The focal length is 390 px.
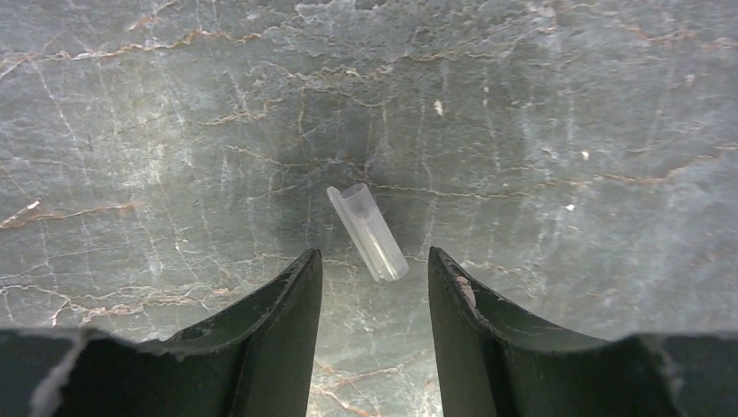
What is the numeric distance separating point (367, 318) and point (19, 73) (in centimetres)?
14.4

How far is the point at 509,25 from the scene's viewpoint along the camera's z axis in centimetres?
14.4

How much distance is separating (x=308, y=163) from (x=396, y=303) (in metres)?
0.072

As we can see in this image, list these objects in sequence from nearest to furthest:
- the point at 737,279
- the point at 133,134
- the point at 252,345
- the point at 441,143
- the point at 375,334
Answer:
the point at 252,345
the point at 133,134
the point at 441,143
the point at 375,334
the point at 737,279

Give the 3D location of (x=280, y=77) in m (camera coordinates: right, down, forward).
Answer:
(-0.030, -0.044, 0.133)

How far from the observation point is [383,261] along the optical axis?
162 mm

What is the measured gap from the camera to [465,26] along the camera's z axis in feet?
0.461

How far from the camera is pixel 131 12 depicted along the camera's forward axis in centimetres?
11.9

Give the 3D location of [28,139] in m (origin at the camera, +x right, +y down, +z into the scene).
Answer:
(-0.106, -0.021, 0.123)

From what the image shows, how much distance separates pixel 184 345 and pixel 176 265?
0.287 feet

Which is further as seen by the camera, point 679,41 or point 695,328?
point 695,328

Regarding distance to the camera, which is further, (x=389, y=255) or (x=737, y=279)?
(x=737, y=279)

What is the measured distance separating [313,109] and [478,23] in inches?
2.67

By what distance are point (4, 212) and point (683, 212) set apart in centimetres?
28.2

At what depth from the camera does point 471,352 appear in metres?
0.075

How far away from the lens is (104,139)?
127 millimetres

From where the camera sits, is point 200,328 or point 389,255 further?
point 389,255

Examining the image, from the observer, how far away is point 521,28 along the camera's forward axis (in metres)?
0.145

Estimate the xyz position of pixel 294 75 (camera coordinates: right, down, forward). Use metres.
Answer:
(-0.025, -0.045, 0.134)

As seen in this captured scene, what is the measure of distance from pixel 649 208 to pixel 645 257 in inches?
1.05

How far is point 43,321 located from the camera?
0.461 ft

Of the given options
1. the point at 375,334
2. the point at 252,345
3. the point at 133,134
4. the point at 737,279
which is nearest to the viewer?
the point at 252,345

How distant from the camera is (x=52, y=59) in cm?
11.8
